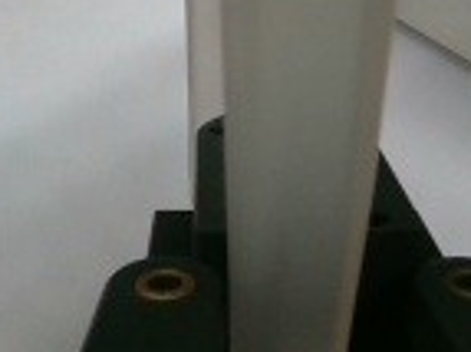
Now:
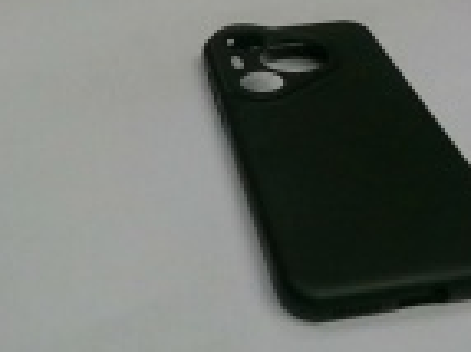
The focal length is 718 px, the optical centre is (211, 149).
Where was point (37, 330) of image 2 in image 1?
out of view
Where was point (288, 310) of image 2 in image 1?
out of view
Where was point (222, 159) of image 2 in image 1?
out of view
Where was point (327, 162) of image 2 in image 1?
out of view
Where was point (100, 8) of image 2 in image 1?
out of view
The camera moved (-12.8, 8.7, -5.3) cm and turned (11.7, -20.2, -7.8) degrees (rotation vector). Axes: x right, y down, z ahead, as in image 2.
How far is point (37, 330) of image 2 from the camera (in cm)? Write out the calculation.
Same point in image 1: out of view, so can't triangulate
Estimated depth: about 20.6 cm
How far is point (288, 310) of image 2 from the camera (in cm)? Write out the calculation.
Same point in image 1: out of view, so can't triangulate
Estimated depth: about 20.8 cm
